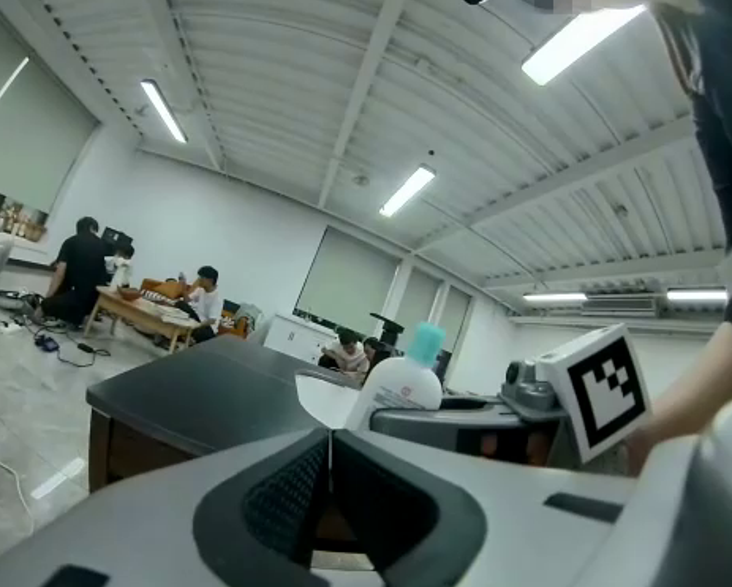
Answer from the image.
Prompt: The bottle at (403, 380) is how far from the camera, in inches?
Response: About 6.8 inches.

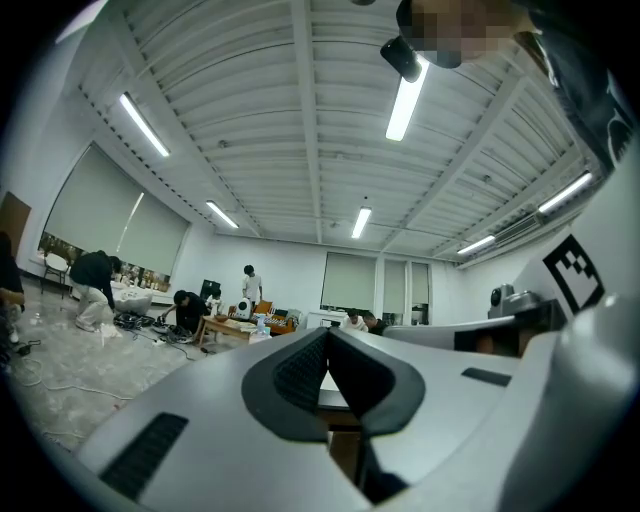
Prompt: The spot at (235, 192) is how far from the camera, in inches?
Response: About 110.7 inches.

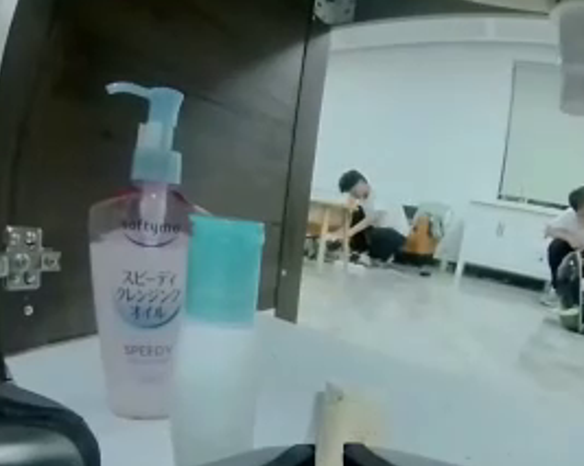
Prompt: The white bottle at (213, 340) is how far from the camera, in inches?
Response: About 3.6 inches.

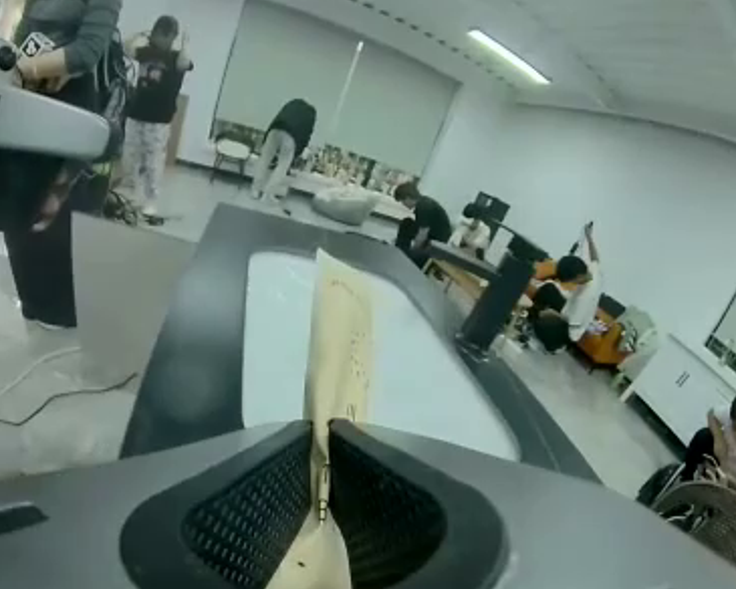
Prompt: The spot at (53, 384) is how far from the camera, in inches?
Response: About 27.7 inches.

